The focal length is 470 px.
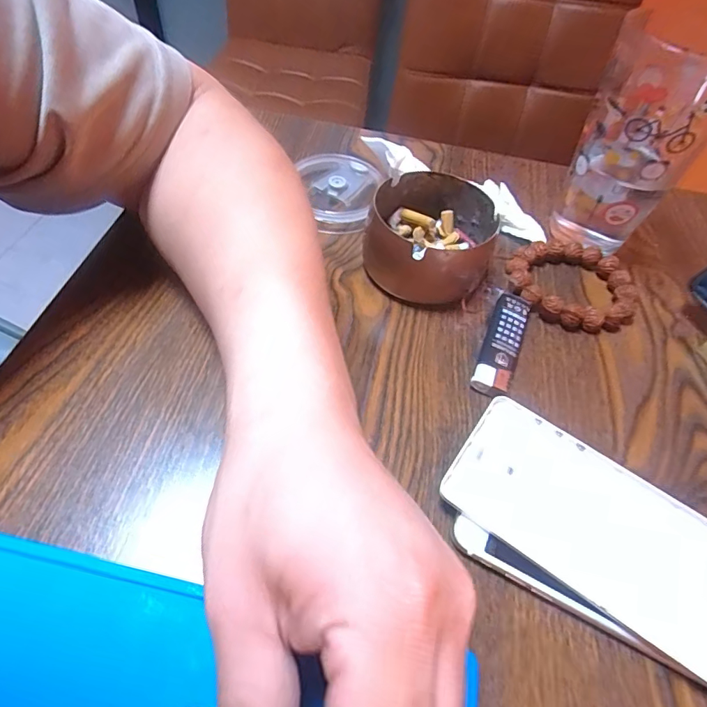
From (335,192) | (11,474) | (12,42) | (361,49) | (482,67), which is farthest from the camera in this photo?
(361,49)

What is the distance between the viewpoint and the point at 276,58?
4.152 ft

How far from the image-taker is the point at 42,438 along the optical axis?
240mm

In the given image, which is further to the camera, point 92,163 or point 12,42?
point 92,163

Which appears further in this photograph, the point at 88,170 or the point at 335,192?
the point at 335,192

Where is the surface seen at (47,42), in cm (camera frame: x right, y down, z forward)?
(-13.4, -13.6, 20.4)

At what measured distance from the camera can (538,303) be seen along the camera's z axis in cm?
31.7

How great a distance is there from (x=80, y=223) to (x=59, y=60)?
1235 millimetres

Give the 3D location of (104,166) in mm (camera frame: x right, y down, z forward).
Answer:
(-129, -97, 243)

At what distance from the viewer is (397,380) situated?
0.922ft

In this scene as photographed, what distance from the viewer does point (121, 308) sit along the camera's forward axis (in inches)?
11.60

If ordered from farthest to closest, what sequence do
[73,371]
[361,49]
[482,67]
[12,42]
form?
[361,49]
[482,67]
[73,371]
[12,42]

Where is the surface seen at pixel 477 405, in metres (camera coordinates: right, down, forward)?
(0.073, 0.031, 0.275)

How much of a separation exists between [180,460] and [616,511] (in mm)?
222

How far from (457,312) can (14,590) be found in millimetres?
275

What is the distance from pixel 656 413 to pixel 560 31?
2.864 ft

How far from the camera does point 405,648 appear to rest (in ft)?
0.35

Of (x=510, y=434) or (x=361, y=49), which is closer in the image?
(x=510, y=434)

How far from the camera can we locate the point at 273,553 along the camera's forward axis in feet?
0.42

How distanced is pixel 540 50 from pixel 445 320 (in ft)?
2.96

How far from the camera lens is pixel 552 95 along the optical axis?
0.88 meters

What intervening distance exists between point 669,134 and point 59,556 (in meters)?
0.39

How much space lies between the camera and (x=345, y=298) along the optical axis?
318 millimetres
